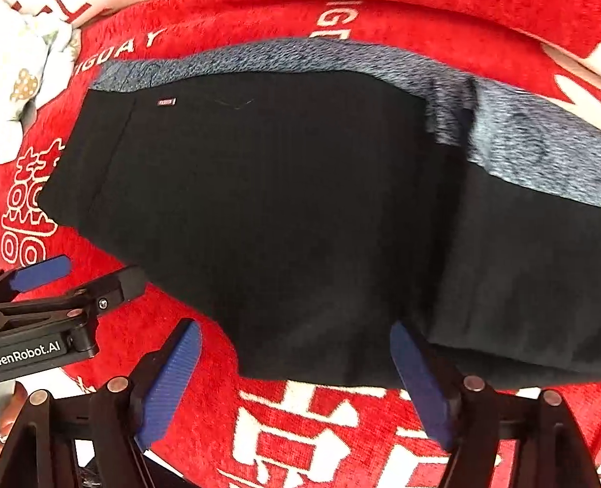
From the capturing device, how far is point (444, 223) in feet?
0.450

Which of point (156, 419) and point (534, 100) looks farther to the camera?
point (534, 100)

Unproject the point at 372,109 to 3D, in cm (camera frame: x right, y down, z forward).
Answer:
(4.2, -7.7, 15.9)

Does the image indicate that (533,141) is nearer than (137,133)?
Yes

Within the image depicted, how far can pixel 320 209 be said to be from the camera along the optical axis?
6.41 inches

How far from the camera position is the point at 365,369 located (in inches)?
5.56

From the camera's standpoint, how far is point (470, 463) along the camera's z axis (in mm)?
43

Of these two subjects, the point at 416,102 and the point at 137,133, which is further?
the point at 137,133

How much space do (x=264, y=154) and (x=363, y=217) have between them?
0.071 m

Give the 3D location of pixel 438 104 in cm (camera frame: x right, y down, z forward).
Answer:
(7.7, -7.7, 14.3)

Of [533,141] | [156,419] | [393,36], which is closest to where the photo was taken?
[156,419]

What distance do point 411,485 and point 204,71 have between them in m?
0.336

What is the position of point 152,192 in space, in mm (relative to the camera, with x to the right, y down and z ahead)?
(-109, -38, 204)

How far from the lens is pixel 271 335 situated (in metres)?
0.152

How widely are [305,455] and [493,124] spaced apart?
0.227 m

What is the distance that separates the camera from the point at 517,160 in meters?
0.125

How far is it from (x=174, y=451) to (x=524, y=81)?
1.317 ft

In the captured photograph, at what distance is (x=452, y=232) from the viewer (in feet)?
0.435

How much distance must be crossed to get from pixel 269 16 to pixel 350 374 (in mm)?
284

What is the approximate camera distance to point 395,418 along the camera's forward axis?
154mm

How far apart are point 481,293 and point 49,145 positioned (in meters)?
0.446

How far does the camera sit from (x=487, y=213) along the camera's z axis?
0.422 ft

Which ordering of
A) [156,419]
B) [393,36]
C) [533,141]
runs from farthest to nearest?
[393,36] > [533,141] > [156,419]
